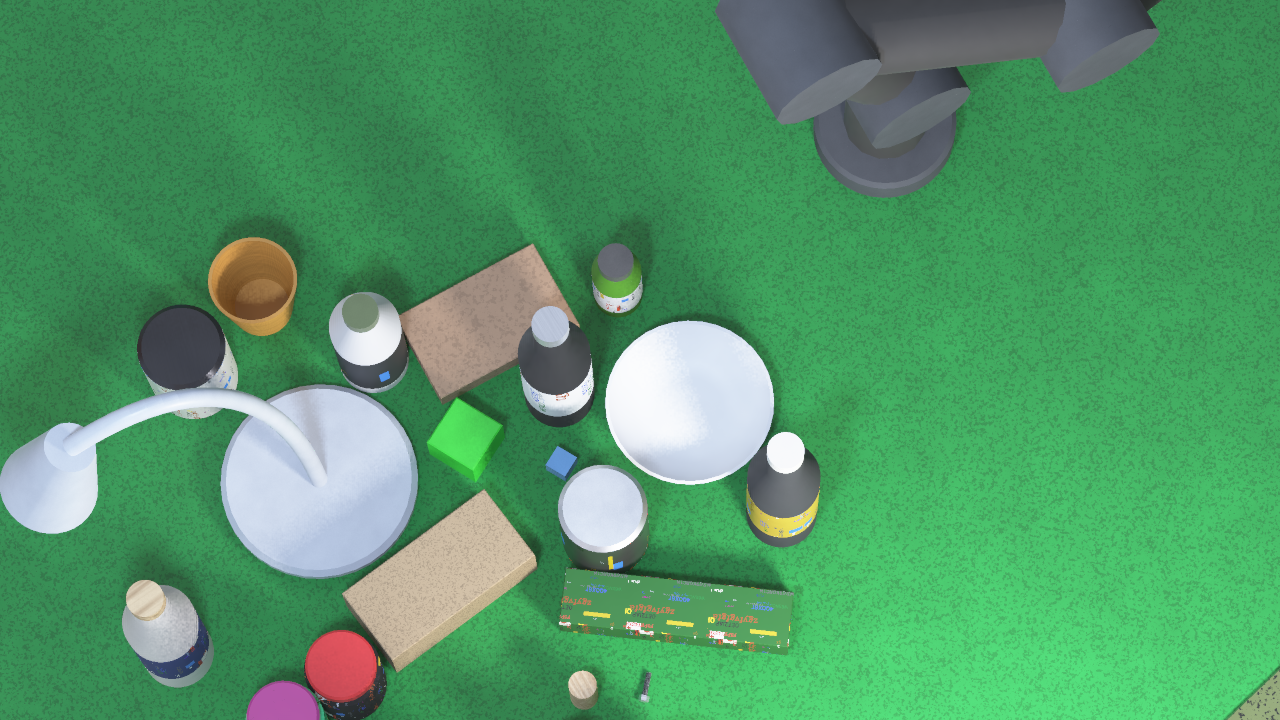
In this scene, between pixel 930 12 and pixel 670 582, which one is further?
pixel 670 582

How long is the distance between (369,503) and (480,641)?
150mm

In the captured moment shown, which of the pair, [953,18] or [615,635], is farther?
[615,635]

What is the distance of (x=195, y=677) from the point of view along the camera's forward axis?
3.761m

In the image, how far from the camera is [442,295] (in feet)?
12.577

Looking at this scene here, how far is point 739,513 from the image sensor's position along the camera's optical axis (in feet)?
12.487

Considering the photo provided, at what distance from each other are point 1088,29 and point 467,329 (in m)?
0.621

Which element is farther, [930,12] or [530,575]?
[530,575]

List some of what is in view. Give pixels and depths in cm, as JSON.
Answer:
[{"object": "can", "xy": [604, 519], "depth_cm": 369.4}, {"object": "cube", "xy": [466, 439], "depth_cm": 377.8}]

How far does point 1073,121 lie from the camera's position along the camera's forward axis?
388.8 centimetres

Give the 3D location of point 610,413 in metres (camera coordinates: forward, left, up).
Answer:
(3.795, 0.025, -0.045)

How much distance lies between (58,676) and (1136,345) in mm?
957

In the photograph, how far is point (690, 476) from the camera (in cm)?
379.2

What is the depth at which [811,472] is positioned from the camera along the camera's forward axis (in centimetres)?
365.0

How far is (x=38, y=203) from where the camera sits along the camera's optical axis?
12.743 ft

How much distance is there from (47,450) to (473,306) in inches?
21.12

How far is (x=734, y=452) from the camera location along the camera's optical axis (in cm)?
380.4

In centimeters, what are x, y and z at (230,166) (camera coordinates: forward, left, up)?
(389.0, 35.5, 16.8)
